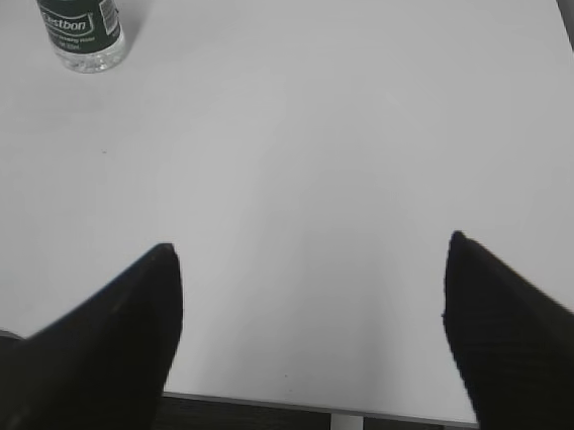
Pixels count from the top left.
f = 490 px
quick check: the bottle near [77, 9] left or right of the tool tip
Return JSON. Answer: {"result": "left"}
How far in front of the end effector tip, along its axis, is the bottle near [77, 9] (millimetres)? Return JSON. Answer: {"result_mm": 332}
